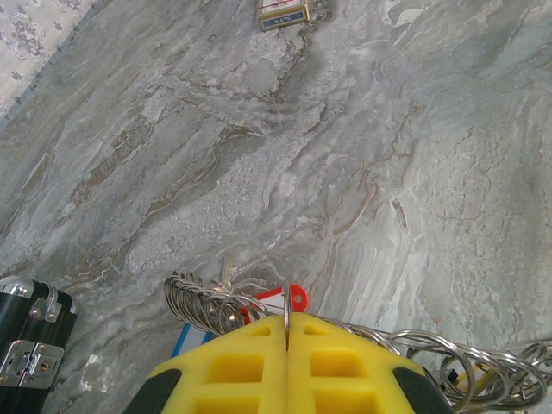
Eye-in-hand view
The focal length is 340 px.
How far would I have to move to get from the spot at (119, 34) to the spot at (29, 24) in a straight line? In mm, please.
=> 134 millimeters
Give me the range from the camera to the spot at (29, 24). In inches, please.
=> 19.7 inches
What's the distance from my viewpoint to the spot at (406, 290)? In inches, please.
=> 8.6 inches
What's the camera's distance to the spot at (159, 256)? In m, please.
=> 0.280 meters
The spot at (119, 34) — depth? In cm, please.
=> 50.0 centimeters
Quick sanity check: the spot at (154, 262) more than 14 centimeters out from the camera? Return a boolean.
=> true
